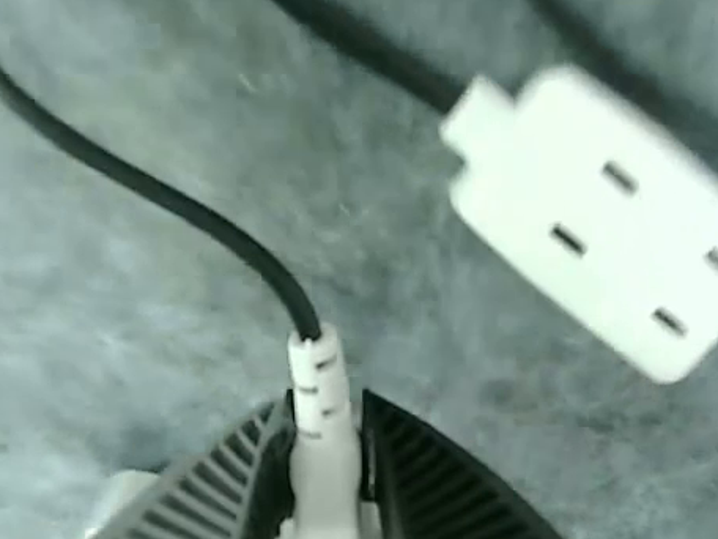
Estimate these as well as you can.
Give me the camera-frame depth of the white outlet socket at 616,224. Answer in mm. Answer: 109 mm
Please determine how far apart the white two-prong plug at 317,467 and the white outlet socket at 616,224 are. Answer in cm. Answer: 6.1 cm
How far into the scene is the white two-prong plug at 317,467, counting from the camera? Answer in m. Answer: 0.113 m
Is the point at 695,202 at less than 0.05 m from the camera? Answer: no
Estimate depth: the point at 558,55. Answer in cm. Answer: 12.0 cm
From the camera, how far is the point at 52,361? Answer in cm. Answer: 14.0 cm
